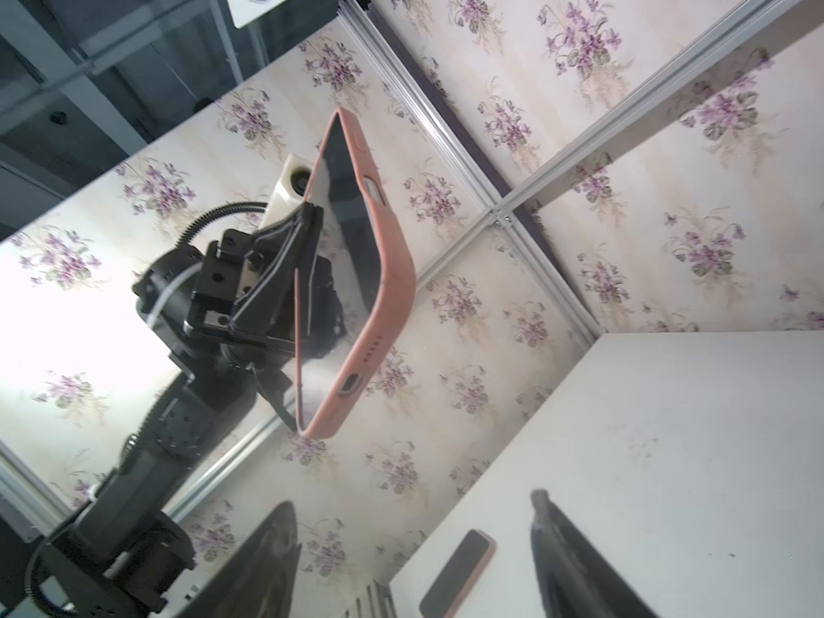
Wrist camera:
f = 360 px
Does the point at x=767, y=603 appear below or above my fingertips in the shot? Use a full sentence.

In the shot, the point at x=767, y=603 is below the fingertips.

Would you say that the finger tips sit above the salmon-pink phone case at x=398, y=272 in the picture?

No.

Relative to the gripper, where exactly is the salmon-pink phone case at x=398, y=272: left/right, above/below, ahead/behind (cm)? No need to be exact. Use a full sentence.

The hand-frame displacement from the fingertips to the salmon-pink phone case at x=398, y=272 is 0 centimeters left, 5 centimeters up and 3 centimeters forward.

